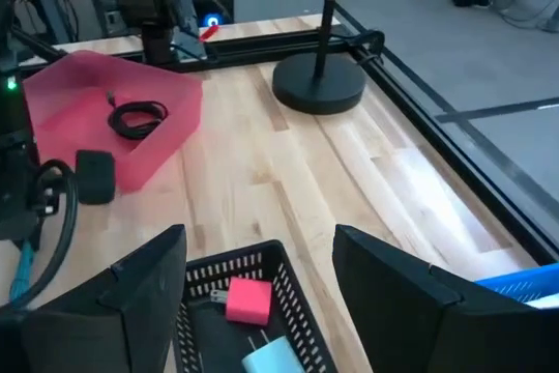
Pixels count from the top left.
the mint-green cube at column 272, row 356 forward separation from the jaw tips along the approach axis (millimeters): 113
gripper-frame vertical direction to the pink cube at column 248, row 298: down
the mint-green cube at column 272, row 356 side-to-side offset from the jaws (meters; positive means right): 0.021
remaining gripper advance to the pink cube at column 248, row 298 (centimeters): 15.6
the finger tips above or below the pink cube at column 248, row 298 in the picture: above
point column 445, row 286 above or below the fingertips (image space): below
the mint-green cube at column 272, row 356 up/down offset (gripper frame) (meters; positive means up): -0.174
